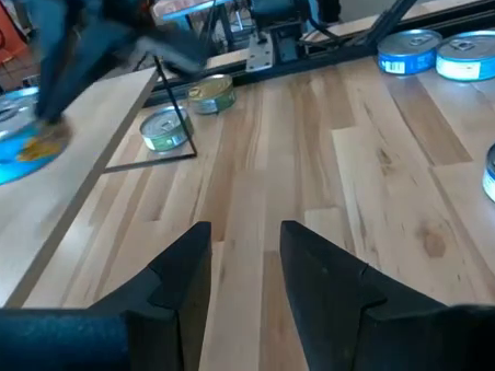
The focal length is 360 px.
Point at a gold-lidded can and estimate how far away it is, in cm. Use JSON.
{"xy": [211, 93], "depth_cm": 61.8}
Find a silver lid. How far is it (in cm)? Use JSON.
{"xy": [414, 42], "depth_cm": 53.2}
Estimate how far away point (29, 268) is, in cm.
22.7
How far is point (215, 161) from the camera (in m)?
0.511
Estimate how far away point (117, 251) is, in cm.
43.0
